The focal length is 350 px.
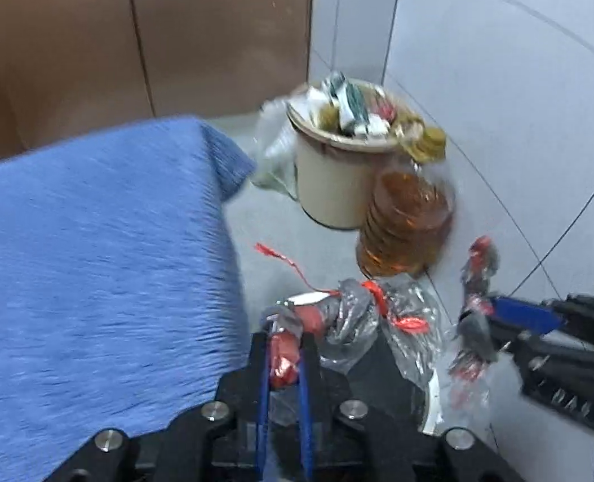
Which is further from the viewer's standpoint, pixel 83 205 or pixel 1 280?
pixel 83 205

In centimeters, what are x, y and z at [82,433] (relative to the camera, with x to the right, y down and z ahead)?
(-10.5, 9.5, 12.7)

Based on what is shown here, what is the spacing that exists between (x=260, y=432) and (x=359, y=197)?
26.65 inches

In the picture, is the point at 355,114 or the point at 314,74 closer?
the point at 355,114

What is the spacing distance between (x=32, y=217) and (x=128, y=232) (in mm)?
98

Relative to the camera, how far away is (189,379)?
6.00 inches

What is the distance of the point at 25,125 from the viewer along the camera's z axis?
0.75 meters

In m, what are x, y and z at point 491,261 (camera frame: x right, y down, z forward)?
(0.121, 0.012, 0.191)

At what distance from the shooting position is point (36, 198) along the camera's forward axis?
228mm

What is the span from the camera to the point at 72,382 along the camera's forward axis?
14.4 centimetres

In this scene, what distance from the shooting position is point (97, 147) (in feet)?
0.88

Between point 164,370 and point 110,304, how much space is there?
0.177ft

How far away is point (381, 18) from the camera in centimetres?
65.7

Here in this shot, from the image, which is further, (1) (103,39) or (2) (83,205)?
(1) (103,39)

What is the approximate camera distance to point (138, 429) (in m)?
0.13

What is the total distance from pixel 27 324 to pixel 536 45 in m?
0.62

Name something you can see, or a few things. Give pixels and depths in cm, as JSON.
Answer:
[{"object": "amber bottle", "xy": [403, 228], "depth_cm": 60.5}, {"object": "cream bucket", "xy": [337, 177], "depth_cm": 68.6}, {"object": "blue cloth", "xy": [60, 280], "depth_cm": 18.3}]

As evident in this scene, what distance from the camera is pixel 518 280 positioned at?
0.48 m
